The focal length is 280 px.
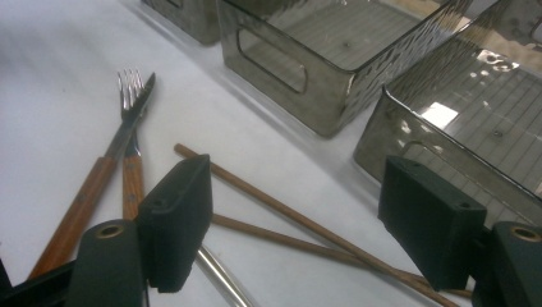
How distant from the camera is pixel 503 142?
256mm

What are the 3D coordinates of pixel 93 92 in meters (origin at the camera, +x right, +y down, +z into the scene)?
(-0.174, -0.060, 0.272)

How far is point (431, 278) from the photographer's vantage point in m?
0.073

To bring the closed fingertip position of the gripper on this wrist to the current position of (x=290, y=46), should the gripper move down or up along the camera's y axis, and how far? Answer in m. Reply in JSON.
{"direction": "up", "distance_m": 0.087}

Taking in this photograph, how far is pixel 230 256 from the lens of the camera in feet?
0.620

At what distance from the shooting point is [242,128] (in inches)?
9.99

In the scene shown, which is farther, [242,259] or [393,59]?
[393,59]

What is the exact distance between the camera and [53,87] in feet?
0.900

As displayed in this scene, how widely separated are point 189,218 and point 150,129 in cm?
19.7

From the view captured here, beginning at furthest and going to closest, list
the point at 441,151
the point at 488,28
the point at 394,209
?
the point at 488,28
the point at 441,151
the point at 394,209

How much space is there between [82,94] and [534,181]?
0.418 metres

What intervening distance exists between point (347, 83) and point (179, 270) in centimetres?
16.6

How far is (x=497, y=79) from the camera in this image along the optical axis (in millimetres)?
306

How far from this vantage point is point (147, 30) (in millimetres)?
335

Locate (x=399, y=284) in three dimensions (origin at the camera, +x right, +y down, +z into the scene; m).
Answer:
(0.085, 0.087, 0.183)

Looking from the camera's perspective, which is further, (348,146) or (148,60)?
(148,60)

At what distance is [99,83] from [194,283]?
0.223 m

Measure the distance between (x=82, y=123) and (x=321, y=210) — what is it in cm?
22.4

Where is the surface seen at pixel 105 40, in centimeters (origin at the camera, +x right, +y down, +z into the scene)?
(-19.2, -13.2, 32.1)

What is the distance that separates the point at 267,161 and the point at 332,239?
8.1 cm

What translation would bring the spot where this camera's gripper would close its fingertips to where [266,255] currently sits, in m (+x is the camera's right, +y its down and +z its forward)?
(-0.012, 0.063, 0.078)

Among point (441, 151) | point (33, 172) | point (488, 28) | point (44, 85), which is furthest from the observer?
point (488, 28)

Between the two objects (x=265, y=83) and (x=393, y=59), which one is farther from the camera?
(x=265, y=83)

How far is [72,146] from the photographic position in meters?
0.235

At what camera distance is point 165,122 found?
0.255 metres

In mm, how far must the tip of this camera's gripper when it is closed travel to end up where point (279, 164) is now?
121

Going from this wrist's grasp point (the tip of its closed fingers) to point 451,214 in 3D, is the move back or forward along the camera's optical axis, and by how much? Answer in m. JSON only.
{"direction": "back", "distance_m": 0.046}
